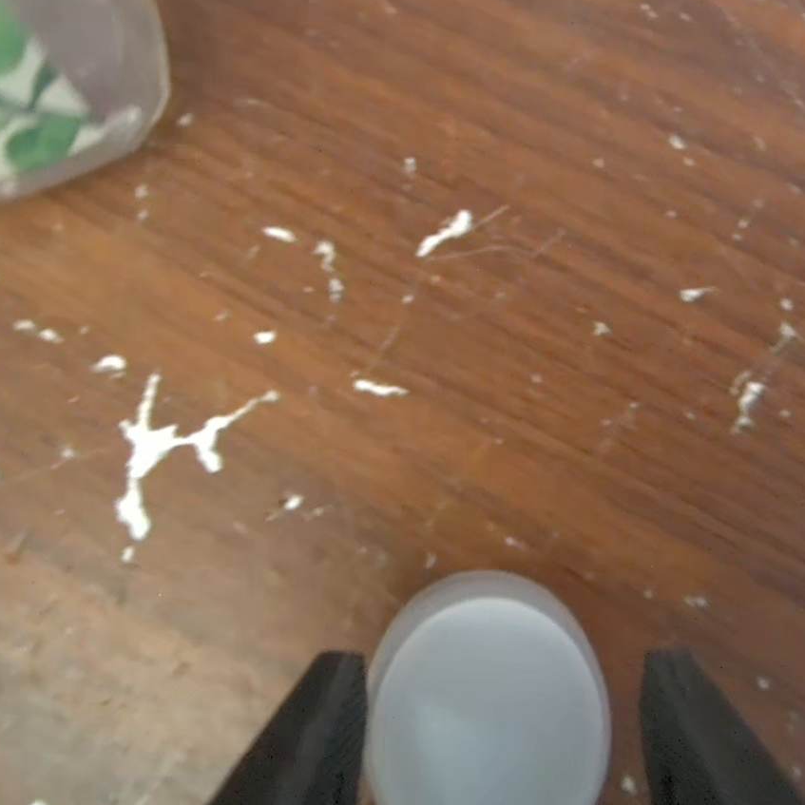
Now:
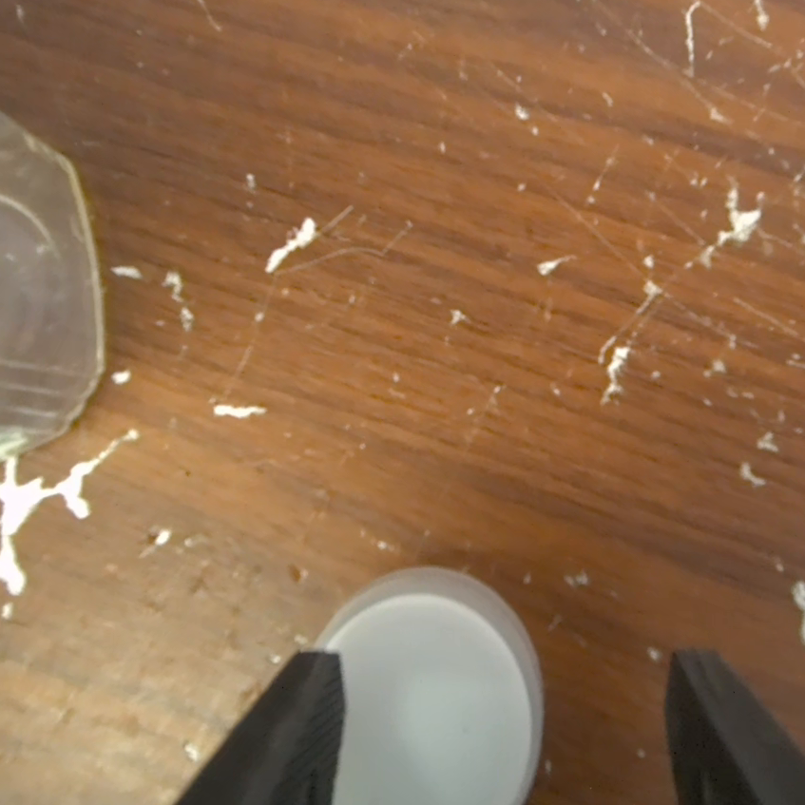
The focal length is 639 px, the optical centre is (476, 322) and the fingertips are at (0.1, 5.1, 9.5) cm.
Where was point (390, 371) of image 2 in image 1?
[531, 371]
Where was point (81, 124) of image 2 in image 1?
[247, 81]
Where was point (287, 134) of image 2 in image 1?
[450, 125]
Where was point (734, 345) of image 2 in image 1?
out of view
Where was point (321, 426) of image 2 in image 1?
[460, 415]
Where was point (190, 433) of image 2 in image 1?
[329, 403]
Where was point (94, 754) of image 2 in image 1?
[205, 711]
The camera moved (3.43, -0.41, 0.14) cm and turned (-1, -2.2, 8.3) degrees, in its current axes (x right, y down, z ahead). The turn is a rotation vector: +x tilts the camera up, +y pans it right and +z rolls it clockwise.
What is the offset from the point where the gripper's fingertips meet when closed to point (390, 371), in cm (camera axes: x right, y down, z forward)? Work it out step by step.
Match in image 1: (531, 371)
Lens distortion: small
With the camera's turn undone = (531, 371) rotated by (1, 2.2, -8.3) degrees = (561, 350)
Disparity in x = 561 - 390 = 171 px
Pixels from centre = 561 - 476 = 85 px
Depth = (focal length · move right - pixels from centre · move ahead) / disparity = (639 · 3.43 - 85 · 0.14) / 171 = (2191.77 - 11.9) / 171 = 2179.87 / 171 = 12.7 cm
Right of the camera = (x - centre x) · depth / focal length = (390 - 476) · 12.7 / 639 = -1.7 cm
Down from the camera = (y - centre y) · depth / focal length = (371 - 322) · 12.7 / 639 = 1.0 cm
Offset = (right, down, depth) - fingertips = (-1.7, 1.0, 12.7) - (0.1, 5.1, 9.5) = (-1.8, -4.1, 3.2) cm
Between the fingers? no
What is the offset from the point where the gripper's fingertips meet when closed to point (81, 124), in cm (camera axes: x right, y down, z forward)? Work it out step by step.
Match in image 1: (247, 81)
Lens distortion: small
With the camera's turn undone = (247, 81) rotated by (1, 2.2, -8.3) degrees = (240, 105)
Disparity in x = 240 - 81 = 159 px
Pixels from centre = 240 - 476 = -236 px
Depth = (focal length · move right - pixels from centre · move ahead) / disparity = (639 · 3.43 - (-236) · 0.14) / 159 = (2191.77 - (-33.04)) / 159 = 2224.81 / 159 = 14.0 cm
Right of the camera ≈ -8.7 cm
Down from the camera ≈ -4.1 cm
Offset = (right, down, depth) - fingertips = (-8.7, -4.1, 14.0) - (0.1, 5.1, 9.5) = (-8.8, -9.2, 4.5) cm
Between the fingers? no
